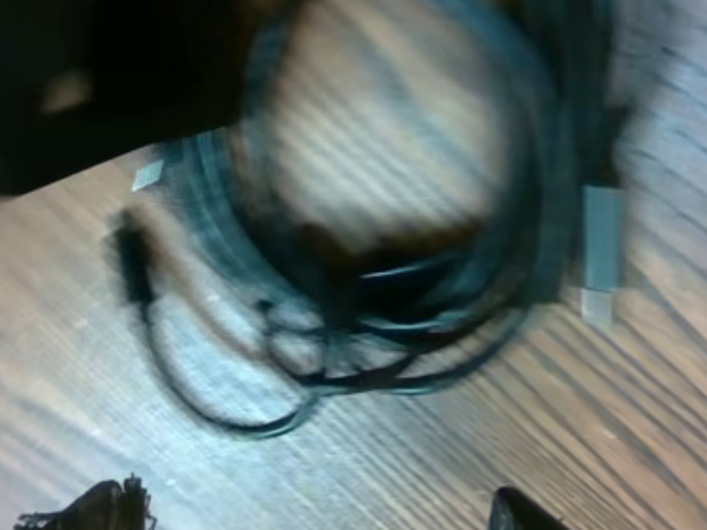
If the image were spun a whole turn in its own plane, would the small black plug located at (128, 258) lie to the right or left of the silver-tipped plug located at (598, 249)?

left

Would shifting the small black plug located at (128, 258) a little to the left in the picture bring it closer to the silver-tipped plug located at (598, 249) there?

no

